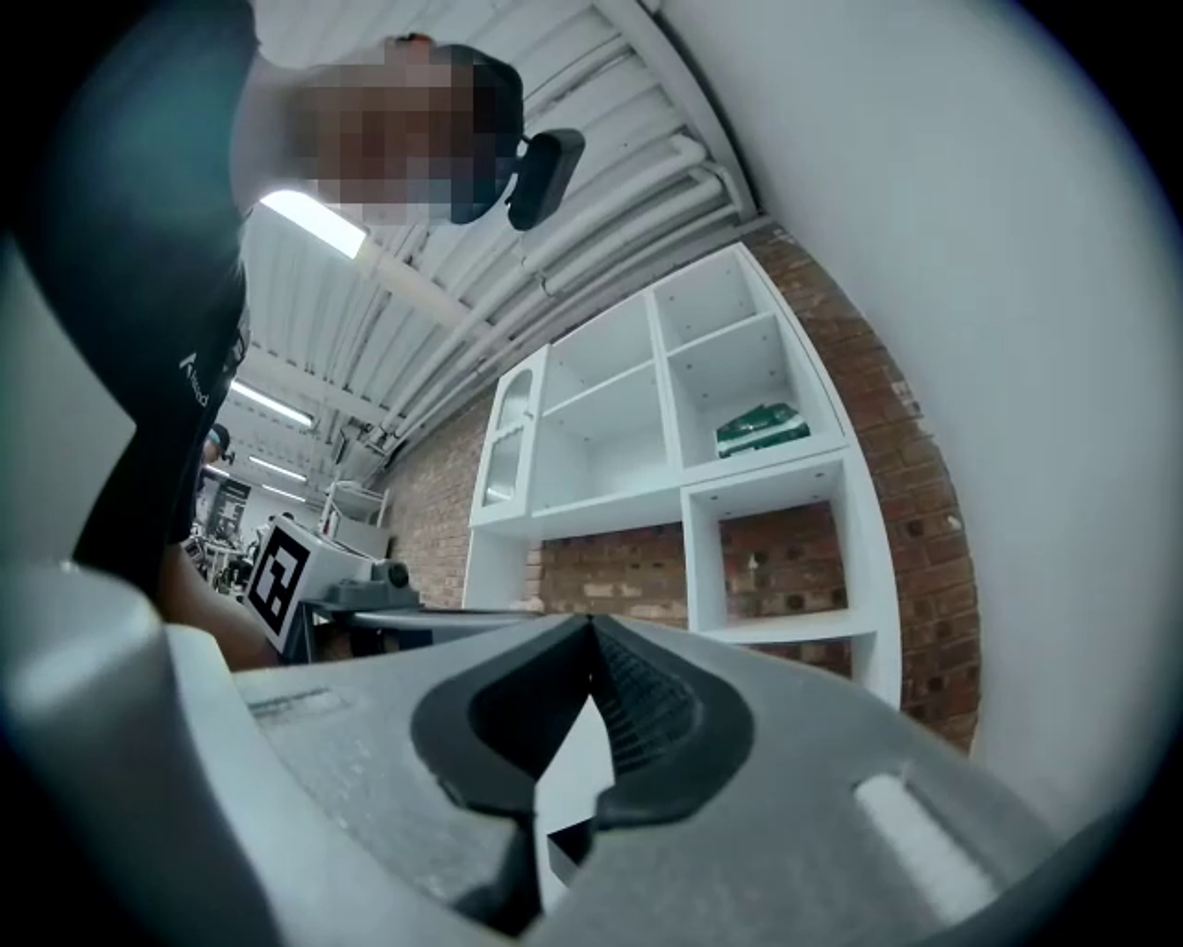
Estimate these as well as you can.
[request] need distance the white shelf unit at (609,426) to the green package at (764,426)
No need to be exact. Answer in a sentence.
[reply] It comes to 537mm.
